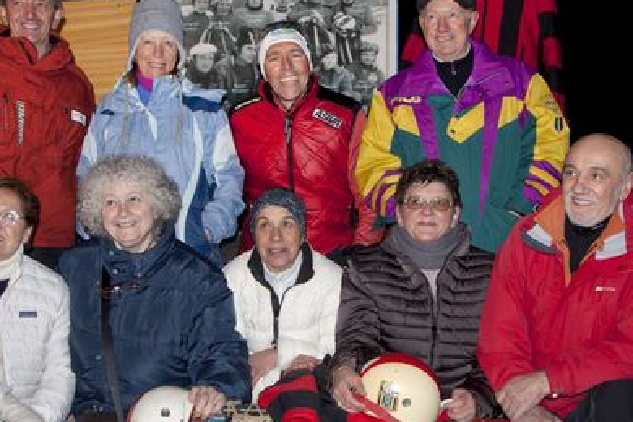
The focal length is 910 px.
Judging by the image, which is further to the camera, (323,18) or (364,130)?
(323,18)

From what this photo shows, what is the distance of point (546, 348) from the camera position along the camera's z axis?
11.5 ft

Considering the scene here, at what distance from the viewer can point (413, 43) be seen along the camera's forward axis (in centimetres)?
499

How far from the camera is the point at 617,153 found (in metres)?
3.41

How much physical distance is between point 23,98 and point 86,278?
104 centimetres

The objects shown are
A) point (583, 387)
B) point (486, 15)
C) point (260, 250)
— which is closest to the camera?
point (583, 387)

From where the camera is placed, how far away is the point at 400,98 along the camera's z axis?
4255 millimetres

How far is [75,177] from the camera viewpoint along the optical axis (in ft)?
14.5

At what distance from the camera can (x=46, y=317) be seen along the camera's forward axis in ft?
12.1

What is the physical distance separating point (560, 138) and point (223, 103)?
1.57m

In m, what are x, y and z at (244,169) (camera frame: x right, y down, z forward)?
(-0.35, -0.20, 4.39)

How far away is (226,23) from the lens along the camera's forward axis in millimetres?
5355

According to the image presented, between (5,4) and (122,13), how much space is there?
1013 millimetres

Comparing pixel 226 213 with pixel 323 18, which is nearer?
pixel 226 213

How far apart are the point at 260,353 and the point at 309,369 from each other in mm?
293

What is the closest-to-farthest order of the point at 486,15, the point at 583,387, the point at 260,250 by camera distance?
the point at 583,387 < the point at 260,250 < the point at 486,15

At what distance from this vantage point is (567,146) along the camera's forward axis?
416cm

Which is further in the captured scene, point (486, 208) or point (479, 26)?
point (479, 26)

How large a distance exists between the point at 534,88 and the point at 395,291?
1.22 meters

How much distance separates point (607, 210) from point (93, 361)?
2100mm

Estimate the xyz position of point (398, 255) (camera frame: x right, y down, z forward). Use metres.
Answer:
(0.33, 0.18, 3.70)

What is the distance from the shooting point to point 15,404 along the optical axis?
3.46 metres

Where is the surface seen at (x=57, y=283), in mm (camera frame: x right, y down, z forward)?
(-1075, 300, 3762)
